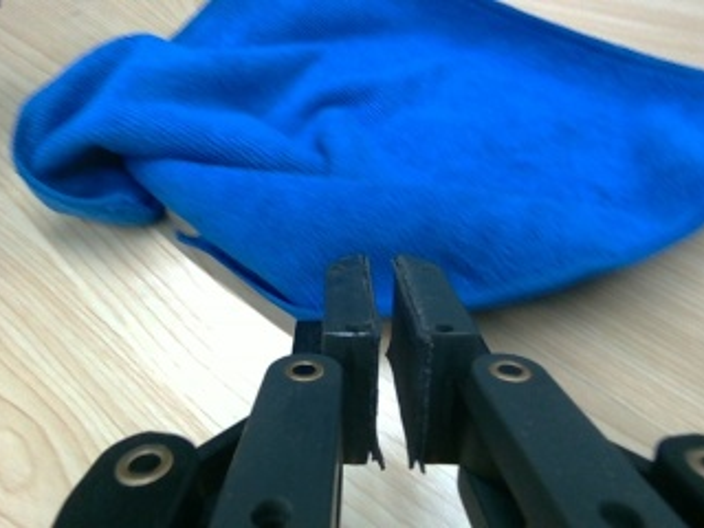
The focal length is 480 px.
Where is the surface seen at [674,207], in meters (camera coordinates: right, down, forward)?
(0.121, -0.021, 0.182)

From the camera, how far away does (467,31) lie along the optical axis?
266 millimetres

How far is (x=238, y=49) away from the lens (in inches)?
9.47

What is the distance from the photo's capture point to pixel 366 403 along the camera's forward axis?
0.254 feet

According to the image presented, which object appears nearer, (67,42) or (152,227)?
(152,227)

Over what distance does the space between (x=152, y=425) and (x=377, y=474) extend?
7.1 cm

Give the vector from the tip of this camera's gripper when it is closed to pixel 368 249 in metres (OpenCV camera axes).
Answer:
(-0.001, -0.010, 0.024)

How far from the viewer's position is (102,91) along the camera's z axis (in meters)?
0.19

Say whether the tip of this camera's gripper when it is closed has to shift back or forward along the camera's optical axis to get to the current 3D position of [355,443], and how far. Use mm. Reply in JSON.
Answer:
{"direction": "back", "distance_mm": 34}

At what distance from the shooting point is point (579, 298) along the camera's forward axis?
0.17 metres

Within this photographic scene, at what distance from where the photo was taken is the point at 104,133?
0.18 metres

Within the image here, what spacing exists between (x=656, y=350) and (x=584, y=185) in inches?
2.88

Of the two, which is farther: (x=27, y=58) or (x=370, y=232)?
(x=27, y=58)

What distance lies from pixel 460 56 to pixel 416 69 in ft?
0.09

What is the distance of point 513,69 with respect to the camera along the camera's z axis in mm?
252

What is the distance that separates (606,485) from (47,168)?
20.6cm

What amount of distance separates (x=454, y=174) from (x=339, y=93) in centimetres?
7.8

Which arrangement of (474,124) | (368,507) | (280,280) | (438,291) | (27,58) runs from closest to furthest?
1. (438,291)
2. (368,507)
3. (280,280)
4. (474,124)
5. (27,58)

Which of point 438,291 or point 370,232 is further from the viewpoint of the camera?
point 370,232

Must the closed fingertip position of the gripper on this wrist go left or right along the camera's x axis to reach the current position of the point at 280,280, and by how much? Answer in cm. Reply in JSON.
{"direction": "left", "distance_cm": 2.9}

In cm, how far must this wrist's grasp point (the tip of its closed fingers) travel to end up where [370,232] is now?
2.7

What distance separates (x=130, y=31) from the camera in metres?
0.31

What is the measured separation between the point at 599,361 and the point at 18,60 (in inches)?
14.31

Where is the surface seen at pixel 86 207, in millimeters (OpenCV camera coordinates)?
(-105, -22, 184)

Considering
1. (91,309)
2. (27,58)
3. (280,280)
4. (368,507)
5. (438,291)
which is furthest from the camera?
(27,58)

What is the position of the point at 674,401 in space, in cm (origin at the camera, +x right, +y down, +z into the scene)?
(9.6, 4.1, 14.5)

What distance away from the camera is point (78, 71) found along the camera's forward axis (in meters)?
0.19
